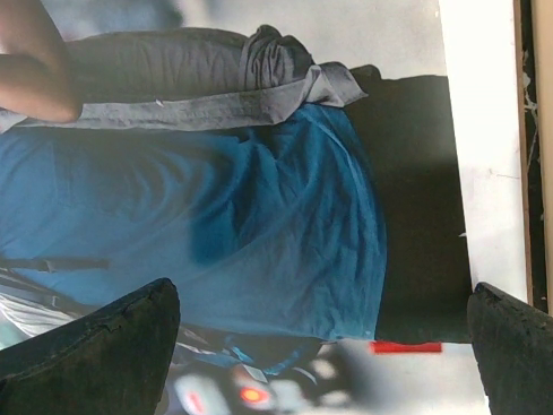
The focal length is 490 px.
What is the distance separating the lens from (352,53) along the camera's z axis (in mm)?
120

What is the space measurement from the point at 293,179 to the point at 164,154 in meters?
0.037

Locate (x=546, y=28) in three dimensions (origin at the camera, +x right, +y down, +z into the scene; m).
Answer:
(0.059, -0.039, 0.102)

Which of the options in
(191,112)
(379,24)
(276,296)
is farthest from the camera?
(276,296)

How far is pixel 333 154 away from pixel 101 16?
0.068 metres

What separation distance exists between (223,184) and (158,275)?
0.043 metres

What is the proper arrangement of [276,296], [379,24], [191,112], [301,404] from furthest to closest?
[301,404] > [276,296] > [191,112] > [379,24]

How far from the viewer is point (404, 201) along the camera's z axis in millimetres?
134

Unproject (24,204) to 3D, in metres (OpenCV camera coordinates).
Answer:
(-0.078, -0.001, 0.162)

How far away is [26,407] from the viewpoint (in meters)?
0.078

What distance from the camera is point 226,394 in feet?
0.610

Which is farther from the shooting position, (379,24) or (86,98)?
(86,98)

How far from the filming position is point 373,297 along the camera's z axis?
5.98 inches

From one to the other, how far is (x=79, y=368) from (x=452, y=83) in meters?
0.103

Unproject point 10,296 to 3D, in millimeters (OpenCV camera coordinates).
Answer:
(-94, 32, 183)

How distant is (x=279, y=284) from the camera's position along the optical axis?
0.157 meters

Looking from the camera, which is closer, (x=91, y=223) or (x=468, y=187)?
(x=468, y=187)

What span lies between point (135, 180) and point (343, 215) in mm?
62

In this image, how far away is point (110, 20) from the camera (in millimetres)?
129

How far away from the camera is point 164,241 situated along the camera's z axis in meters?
0.158

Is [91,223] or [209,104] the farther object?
[91,223]

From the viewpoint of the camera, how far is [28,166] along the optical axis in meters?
0.155

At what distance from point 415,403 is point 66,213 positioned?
0.135 m
